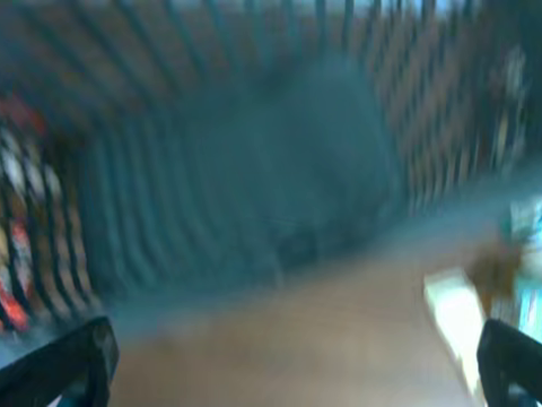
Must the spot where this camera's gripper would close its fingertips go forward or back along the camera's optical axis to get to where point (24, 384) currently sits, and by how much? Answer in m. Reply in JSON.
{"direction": "back", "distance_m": 0.026}

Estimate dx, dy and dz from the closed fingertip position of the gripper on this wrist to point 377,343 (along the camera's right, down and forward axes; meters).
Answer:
(0.108, 0.116, 0.292)

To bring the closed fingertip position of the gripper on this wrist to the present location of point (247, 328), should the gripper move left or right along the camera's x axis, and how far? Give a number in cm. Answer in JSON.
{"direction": "left", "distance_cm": 3.2}

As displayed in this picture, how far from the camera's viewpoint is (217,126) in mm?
443

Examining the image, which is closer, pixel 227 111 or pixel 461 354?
pixel 461 354

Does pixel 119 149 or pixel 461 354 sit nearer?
pixel 461 354

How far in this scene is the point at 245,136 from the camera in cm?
43.8

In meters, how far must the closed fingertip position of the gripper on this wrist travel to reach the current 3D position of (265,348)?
0.334

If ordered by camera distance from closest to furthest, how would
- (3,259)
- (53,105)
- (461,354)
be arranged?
1. (461,354)
2. (53,105)
3. (3,259)

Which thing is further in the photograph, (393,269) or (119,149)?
(119,149)

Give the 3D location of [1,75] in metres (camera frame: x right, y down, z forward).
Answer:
(-0.245, -0.117, 0.351)

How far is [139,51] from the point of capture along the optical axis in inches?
13.59

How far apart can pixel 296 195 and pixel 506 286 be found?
249mm

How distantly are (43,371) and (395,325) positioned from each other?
37.6cm

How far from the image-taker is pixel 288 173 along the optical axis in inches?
16.64

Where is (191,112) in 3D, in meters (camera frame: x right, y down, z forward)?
(-0.093, -0.107, 0.439)

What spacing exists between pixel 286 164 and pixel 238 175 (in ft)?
0.186

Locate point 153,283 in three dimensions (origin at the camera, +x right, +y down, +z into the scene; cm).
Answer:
(-13.0, 8.8, 41.6)

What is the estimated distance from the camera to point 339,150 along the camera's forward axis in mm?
420

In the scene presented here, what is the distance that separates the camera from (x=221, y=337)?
0.414m

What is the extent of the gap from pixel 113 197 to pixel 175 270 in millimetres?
120

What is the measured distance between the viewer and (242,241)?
0.411 m

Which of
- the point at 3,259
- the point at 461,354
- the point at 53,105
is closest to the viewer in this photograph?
the point at 461,354

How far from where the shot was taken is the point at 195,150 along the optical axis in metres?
0.444

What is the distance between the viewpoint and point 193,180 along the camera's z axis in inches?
17.23

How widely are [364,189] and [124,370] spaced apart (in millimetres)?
336

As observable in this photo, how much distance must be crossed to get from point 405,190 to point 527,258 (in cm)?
15.4
